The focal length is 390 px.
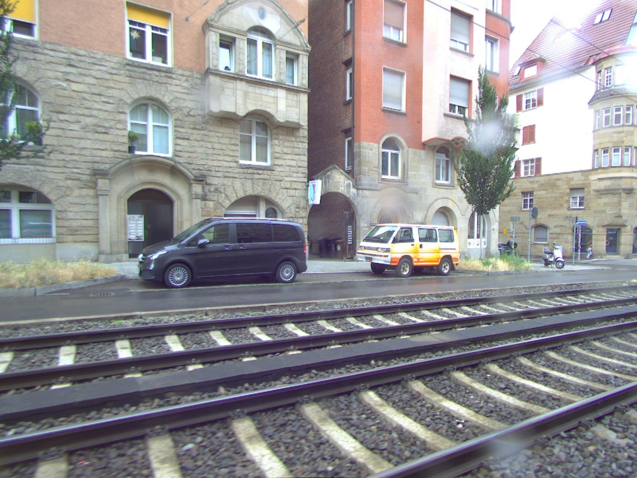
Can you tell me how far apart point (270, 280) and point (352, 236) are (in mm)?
8258

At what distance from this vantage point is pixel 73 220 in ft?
43.4

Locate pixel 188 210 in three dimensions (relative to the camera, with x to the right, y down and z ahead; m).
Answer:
(-5.01, -1.06, 15.11)

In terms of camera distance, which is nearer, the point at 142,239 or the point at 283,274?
the point at 283,274

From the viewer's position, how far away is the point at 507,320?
6947 mm

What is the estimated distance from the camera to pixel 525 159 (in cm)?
4033

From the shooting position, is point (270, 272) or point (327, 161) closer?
point (270, 272)

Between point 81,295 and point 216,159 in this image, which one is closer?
point 81,295

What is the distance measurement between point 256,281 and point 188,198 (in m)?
5.29

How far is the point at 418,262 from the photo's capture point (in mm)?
15063

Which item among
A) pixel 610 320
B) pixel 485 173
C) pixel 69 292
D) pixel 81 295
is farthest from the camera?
pixel 485 173

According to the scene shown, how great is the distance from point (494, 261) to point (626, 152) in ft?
81.5

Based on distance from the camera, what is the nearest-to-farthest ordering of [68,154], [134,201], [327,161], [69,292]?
[69,292] → [68,154] → [134,201] → [327,161]

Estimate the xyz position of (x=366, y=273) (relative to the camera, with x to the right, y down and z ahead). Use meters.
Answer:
(1.77, 1.24, 14.63)

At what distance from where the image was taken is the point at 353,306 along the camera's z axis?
778 cm

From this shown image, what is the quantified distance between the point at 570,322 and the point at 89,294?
10.1m

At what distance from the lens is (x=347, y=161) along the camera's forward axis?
814 inches

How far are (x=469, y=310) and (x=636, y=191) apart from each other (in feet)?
122

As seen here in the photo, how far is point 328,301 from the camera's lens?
27.2 ft

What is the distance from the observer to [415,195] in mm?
21206

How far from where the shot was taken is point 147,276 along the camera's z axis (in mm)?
10327

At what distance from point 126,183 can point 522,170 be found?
128 feet

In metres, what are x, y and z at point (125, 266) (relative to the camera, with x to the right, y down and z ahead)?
(-6.39, 0.86, 12.98)
